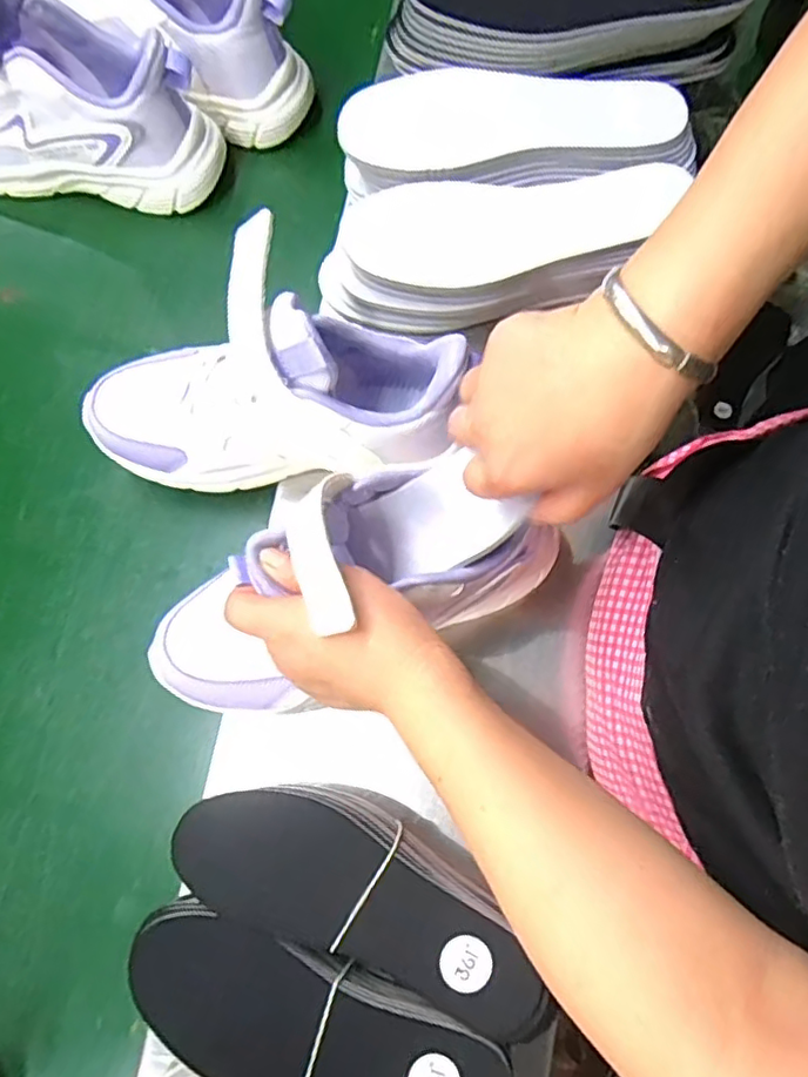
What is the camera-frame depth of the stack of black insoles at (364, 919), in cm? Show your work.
Edges: (174, 831), (549, 1007)
True size across the view ≈ 23.6 cm
Size in pixels = √((549 - 174)² + (1007 - 831)²) = 414 px
Focal length ≈ 690 px
Depth = focal length · true size / size in pixels = 690 · 23.6 / 414 = 39.3 cm
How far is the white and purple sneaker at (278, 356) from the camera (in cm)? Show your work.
Edges: (83, 424), (468, 346)
True size across the view ≈ 24.4 cm
Size in pixels = √((468 - 83)² + (424 - 346)²) = 393 px
Depth = focal length · true size / size in pixels = 690 · 24.4 / 393 = 42.8 cm
